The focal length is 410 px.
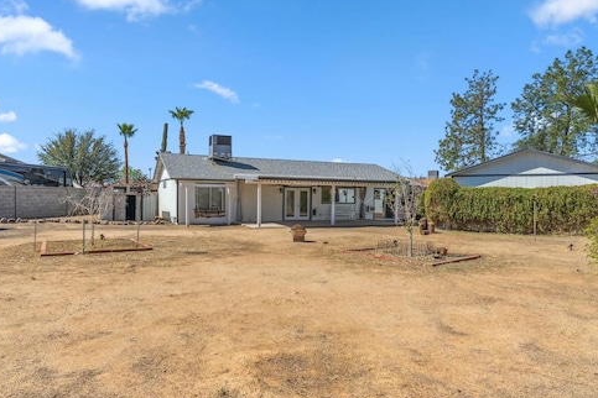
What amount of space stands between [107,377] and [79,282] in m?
4.49

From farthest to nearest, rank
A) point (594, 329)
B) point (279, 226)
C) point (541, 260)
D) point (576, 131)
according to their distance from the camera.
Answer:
1. point (576, 131)
2. point (279, 226)
3. point (541, 260)
4. point (594, 329)

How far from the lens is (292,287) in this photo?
7391 mm

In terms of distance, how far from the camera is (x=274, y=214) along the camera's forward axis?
2397 cm

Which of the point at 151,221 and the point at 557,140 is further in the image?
the point at 557,140

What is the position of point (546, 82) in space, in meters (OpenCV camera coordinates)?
(19.56, -9.24, 33.40)

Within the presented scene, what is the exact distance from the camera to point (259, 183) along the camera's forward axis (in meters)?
20.4

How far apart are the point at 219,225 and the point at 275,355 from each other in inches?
686

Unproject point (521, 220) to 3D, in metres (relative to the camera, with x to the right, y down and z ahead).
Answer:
(9.69, 0.96, 18.29)

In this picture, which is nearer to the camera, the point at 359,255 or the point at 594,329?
the point at 594,329

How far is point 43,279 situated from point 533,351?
7919 mm

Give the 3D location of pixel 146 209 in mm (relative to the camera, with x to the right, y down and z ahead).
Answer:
(-9209, 653, 24277)

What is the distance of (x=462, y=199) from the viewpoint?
20.1 metres

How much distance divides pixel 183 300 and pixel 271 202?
1764cm

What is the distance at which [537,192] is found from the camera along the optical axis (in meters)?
17.9

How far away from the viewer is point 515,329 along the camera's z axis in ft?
17.1

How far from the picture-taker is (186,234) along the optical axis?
53.8 ft

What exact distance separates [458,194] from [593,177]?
21.4ft

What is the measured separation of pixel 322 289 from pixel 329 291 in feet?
0.50

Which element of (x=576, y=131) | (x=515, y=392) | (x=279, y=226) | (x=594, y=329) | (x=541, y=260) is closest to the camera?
(x=515, y=392)

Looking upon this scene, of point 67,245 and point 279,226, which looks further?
point 279,226

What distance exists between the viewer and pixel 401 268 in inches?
373

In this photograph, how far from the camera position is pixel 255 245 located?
44.7 ft
